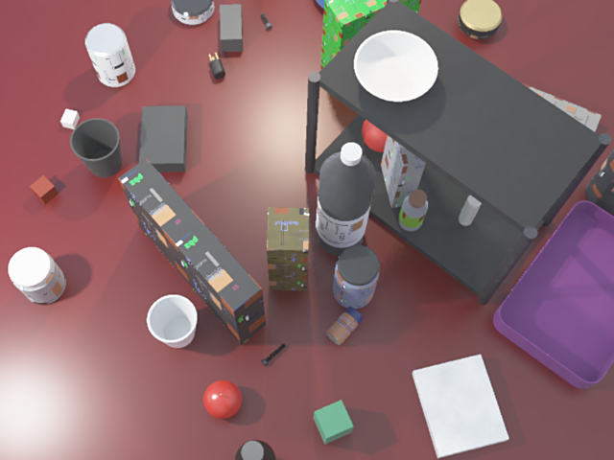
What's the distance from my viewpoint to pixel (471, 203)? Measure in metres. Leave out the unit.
1.39
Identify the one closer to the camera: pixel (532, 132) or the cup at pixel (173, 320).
pixel (532, 132)
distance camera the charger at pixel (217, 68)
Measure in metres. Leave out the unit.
1.57
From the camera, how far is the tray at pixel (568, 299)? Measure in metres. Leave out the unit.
1.43
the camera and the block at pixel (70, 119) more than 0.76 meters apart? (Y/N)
Y
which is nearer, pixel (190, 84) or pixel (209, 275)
pixel (209, 275)
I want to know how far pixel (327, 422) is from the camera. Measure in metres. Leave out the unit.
1.28
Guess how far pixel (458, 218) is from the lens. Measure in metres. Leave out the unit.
1.47
